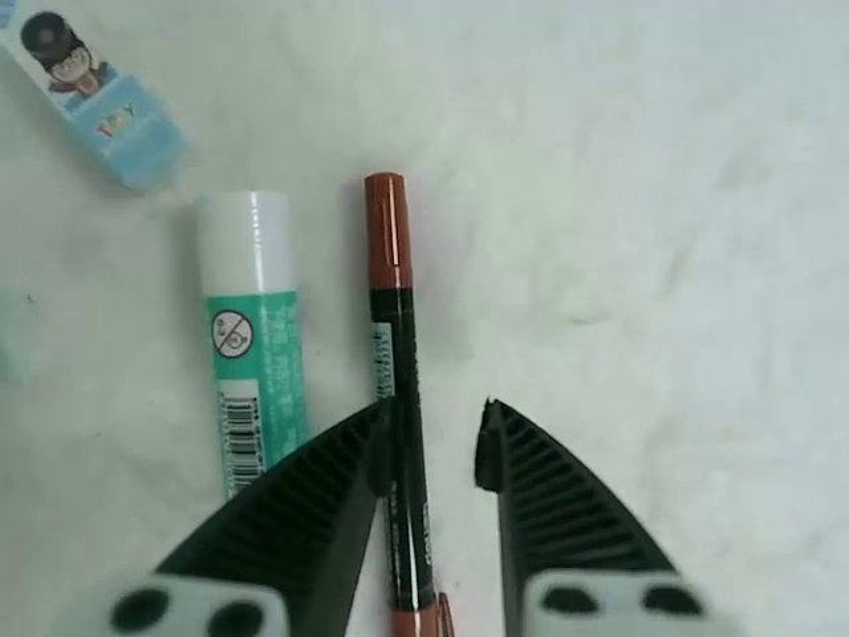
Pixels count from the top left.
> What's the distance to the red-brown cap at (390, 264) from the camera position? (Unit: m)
Maybe 0.137m.
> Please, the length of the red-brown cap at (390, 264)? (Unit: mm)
26mm.
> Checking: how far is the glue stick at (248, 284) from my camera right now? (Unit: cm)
Its depth is about 12.6cm.
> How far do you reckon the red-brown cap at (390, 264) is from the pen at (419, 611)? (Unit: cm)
It's about 8.4cm.
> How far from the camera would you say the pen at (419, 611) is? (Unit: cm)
Roughly 14.5cm from the viewpoint.
